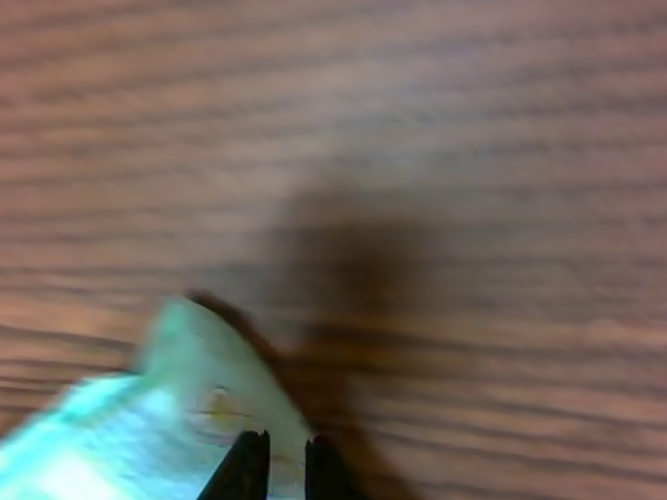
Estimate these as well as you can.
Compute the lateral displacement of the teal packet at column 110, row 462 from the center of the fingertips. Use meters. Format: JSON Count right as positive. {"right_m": -0.043}
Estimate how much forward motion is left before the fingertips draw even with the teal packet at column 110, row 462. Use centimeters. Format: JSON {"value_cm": 1.9}
